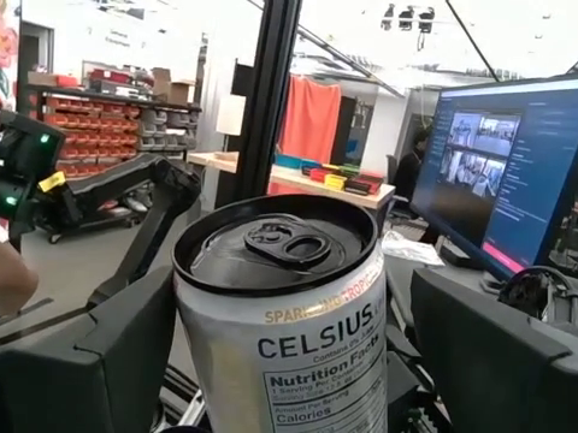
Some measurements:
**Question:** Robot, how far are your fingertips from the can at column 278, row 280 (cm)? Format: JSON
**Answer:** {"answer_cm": 2.1}

